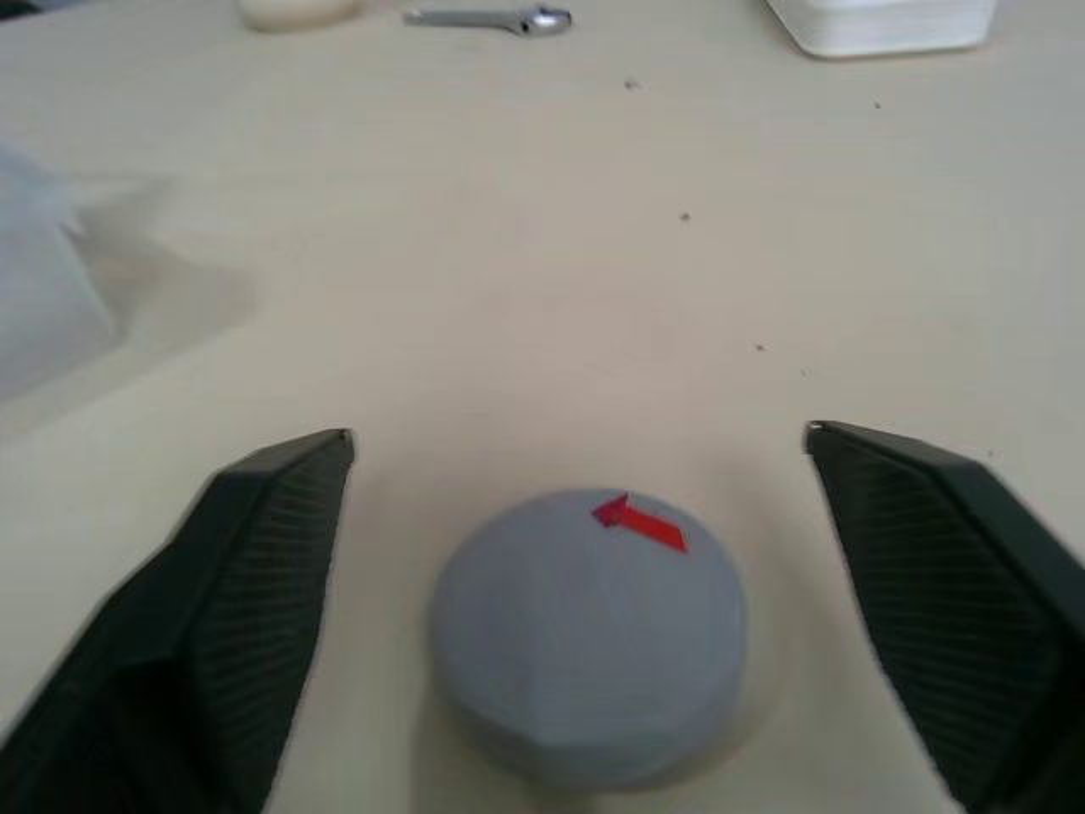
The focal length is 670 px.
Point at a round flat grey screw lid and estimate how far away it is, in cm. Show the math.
Location: (590, 636)
Endpoints: (429, 639), (746, 639)
Size in the image = 746 - 429 = 317 px
Physical size ≈ 4.4 cm
Depth = focal length × physical size / size in the image = 670 × 4.4 / 317 = 9.3 cm
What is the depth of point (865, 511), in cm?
8.4
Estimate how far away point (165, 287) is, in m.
0.208
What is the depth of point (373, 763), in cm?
9.3
